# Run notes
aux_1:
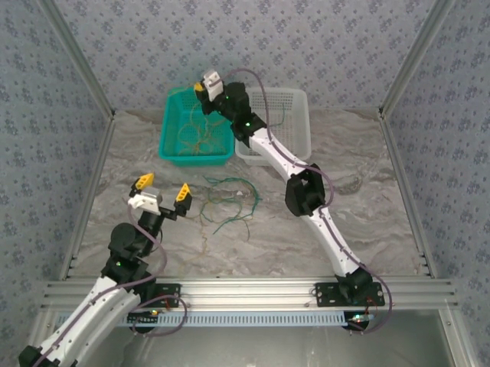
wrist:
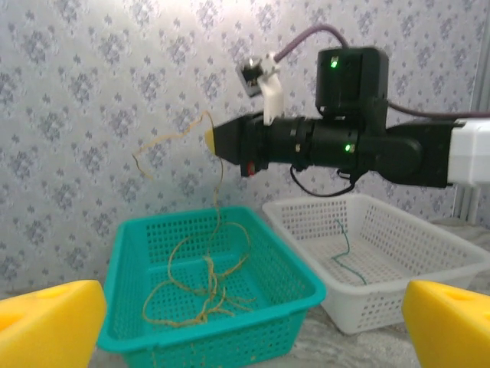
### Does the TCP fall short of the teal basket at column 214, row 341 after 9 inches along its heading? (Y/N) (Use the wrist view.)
N

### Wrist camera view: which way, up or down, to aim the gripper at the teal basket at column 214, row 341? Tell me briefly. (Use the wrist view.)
Should be down.

